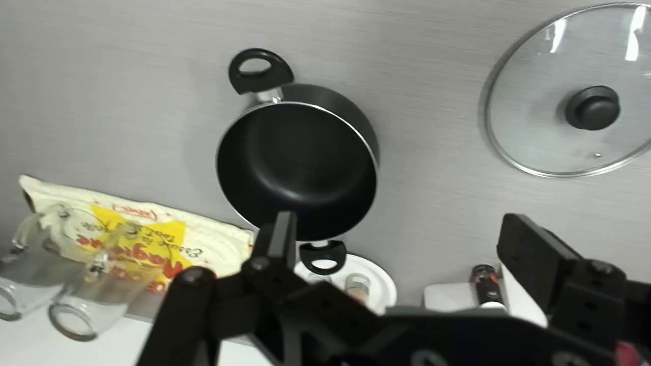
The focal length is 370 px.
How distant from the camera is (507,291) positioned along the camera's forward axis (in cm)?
65.5

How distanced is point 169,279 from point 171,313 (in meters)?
0.882

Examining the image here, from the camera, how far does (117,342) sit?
3.063 feet

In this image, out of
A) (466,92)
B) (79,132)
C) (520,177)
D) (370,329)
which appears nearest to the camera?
(370,329)

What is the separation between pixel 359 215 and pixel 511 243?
44.6cm

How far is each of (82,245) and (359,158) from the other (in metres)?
0.674

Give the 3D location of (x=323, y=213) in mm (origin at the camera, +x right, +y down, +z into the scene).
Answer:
(-6, 50, 656)

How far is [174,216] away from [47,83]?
12.65 inches

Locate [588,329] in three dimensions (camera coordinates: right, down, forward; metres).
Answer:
(0.059, 0.033, 0.085)

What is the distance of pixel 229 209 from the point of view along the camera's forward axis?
0.747m

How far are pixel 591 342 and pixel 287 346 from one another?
7.1 centimetres

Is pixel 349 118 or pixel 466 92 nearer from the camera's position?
pixel 349 118

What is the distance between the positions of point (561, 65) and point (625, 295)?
48.8 cm

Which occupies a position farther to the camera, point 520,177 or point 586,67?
point 520,177

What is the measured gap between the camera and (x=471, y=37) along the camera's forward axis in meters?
0.501

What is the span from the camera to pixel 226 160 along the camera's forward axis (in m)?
0.593

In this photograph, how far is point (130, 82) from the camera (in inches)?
24.62

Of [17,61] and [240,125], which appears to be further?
[17,61]

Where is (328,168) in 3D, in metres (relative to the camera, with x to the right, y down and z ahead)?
(0.002, -0.028, 0.649)

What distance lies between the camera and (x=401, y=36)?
516 millimetres

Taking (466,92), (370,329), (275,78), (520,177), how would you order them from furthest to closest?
(520,177)
(466,92)
(275,78)
(370,329)

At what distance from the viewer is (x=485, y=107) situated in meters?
0.549

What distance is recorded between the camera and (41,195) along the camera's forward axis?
80.0cm
